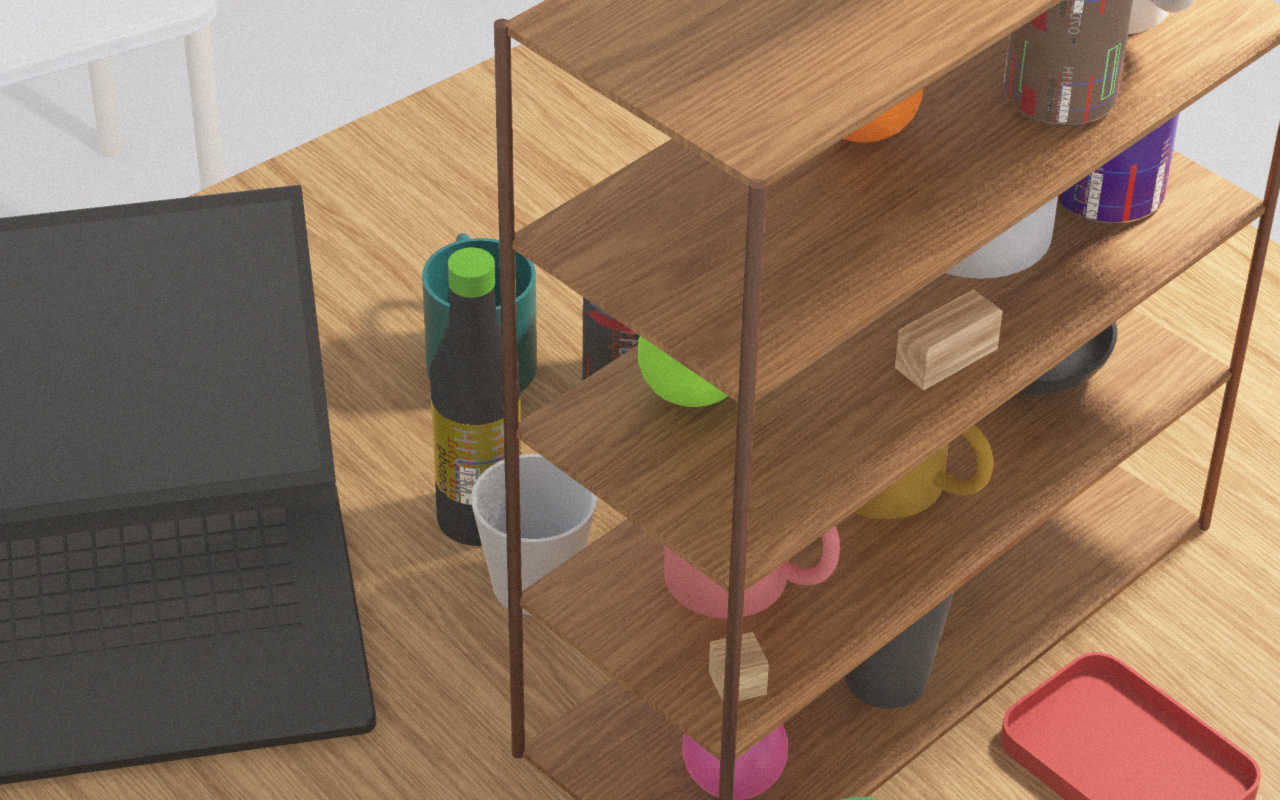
Question: Estimate the true distance between the bottle at 467,393 and the laptop at 168,490.
Answer: 0.25 meters

Question: Determine whether the cup at 543,520 is located at a distance greater than 3 meters from the camera.
Answer: No

Question: What's the z-distance of the spot at 1145,237 from the camera?
Answer: 1.83 meters

Question: Quick one: depth of the laptop at 168,490?
Answer: 2.04 meters

Question: What's the distance from my viewpoint to the bottle at 467,393?
Answer: 1.93 meters

Question: If I'm looking through this camera, how far away is the tray at 1121,739?
Answer: 1.90 meters

Question: Depth-wise, the spot at 41,371 or the spot at 499,166: which comes first?
Answer: The spot at 499,166

Question: How far away does the spot at 417,57 sit from the point where this was shot?
Answer: 3.73 meters

